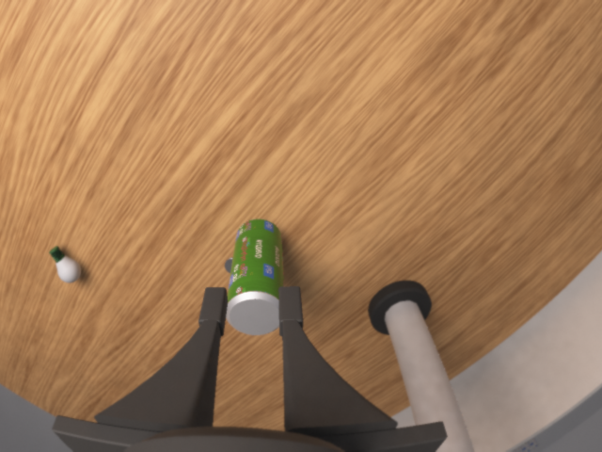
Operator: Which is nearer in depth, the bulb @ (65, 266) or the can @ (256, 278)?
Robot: the can
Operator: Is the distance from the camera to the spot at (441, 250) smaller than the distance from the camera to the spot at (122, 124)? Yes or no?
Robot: no
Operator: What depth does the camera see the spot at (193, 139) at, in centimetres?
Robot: 35.5cm
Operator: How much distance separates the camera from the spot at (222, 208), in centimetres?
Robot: 39.7cm
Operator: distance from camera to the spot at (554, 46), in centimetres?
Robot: 32.1cm
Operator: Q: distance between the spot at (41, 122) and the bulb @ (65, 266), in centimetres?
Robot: 18.4cm
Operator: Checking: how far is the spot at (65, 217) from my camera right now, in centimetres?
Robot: 38.4cm
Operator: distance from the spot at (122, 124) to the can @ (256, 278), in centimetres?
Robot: 21.5cm
